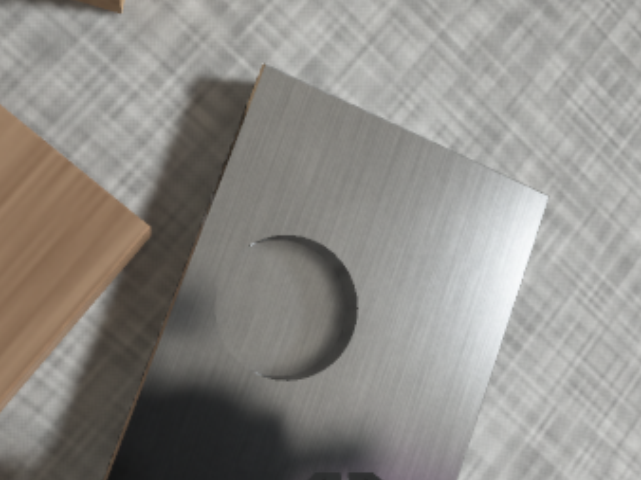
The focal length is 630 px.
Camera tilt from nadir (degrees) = 16
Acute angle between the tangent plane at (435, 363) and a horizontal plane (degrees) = 0
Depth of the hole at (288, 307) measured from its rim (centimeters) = 0.8
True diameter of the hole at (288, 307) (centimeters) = 2.7
